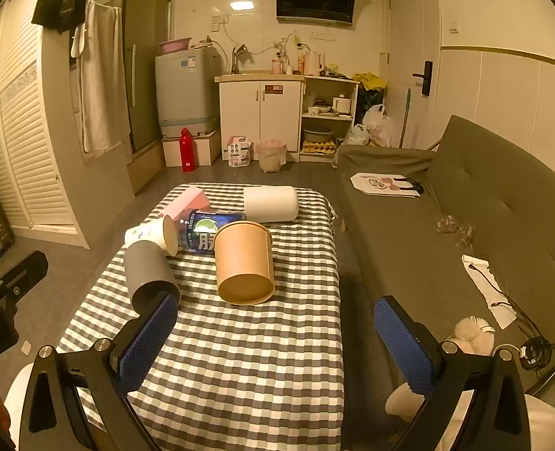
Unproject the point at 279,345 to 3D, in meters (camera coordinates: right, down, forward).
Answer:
(0.003, 0.145, 0.261)

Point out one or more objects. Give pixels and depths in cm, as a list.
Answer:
- grey sofa (479,214): 67.8 cm

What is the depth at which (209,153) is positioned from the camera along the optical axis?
198.8 cm

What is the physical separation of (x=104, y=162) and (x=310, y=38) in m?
2.079

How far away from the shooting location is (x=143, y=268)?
0.267m

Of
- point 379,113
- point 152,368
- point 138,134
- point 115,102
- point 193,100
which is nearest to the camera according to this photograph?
point 152,368

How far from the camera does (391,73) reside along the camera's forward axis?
1.648 m

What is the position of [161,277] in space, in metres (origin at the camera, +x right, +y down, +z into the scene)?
(-0.144, 0.065, 0.265)

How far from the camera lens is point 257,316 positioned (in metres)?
0.296

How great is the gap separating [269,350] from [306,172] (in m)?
1.814

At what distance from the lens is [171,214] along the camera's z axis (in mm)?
411

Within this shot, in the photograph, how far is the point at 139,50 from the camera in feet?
4.123

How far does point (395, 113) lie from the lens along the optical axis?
1692 mm

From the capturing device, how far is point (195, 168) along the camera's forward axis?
2014mm

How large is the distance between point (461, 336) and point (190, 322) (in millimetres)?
483

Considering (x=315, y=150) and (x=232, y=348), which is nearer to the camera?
(x=232, y=348)

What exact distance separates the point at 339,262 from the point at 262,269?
0.853 m

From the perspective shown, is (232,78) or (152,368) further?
(232,78)
